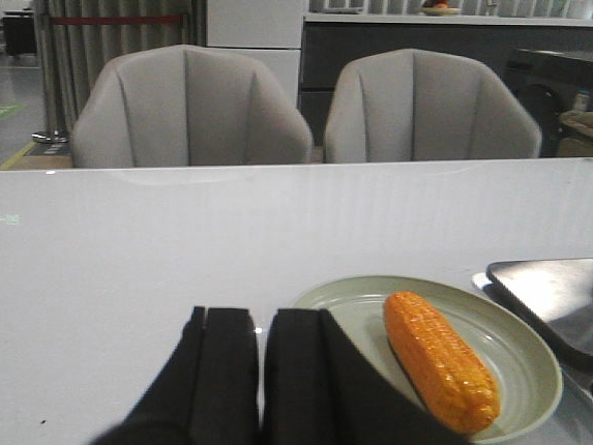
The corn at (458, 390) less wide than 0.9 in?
no
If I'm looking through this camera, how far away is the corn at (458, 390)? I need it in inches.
12.4 in
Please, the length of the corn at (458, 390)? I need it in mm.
122 mm
